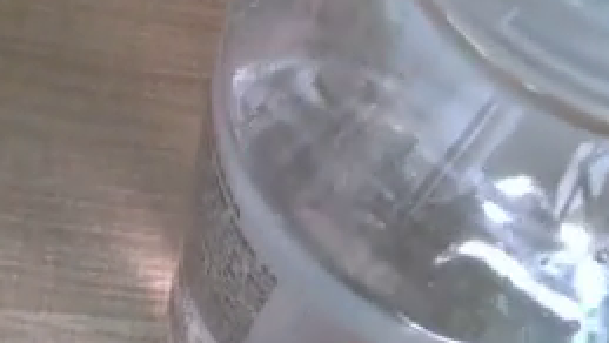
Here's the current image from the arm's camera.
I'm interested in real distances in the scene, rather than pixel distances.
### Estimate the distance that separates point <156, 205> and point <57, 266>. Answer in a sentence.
A string stretched from point <156, 205> to point <57, 266> would measure 0.038 metres.

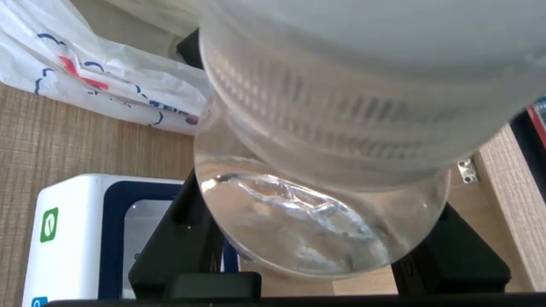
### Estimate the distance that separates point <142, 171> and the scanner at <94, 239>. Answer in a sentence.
A string stretched from point <142, 171> to the scanner at <94, 239> would measure 0.100 metres.

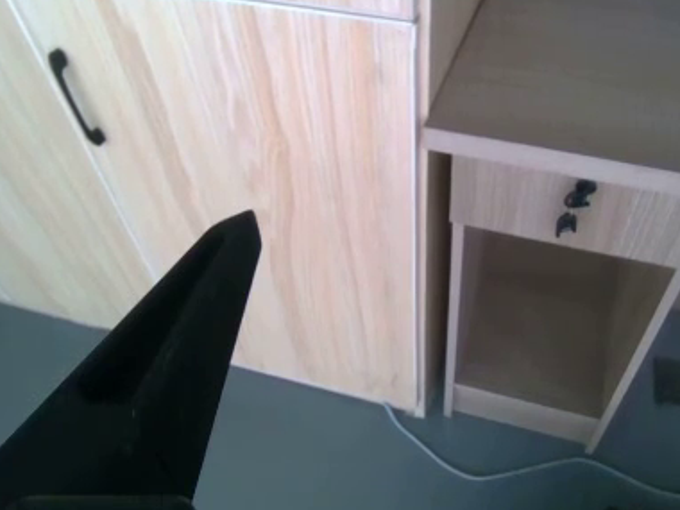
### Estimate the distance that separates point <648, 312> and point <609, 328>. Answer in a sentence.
A string stretched from point <648, 312> to point <609, 328> would measure 0.267 metres.

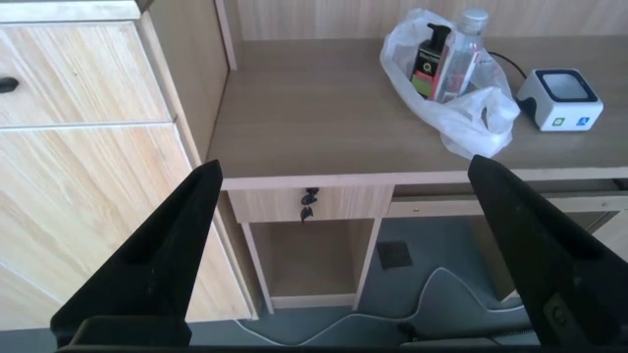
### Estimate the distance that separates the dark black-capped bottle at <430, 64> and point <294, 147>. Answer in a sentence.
A string stretched from the dark black-capped bottle at <430, 64> to point <294, 147> would measure 0.305 metres.

